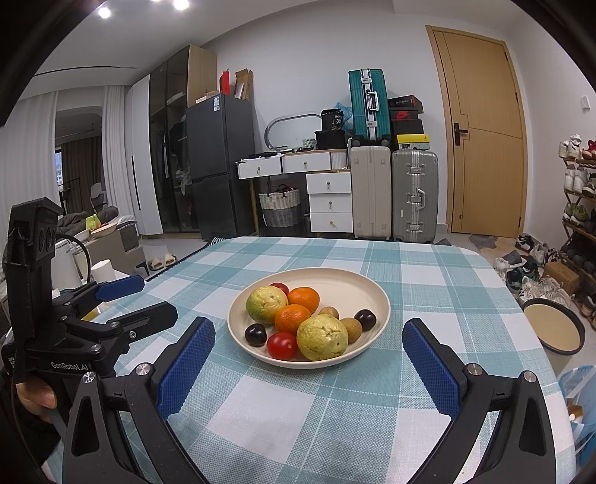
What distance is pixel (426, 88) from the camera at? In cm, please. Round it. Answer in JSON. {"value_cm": 156}
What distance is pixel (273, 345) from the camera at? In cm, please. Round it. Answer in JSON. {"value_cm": 22}
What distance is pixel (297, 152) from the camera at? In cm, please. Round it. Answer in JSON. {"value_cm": 182}
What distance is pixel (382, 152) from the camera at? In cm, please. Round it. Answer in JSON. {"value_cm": 159}
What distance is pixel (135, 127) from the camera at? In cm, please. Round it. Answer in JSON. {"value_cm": 221}
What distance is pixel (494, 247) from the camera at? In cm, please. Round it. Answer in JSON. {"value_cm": 166}
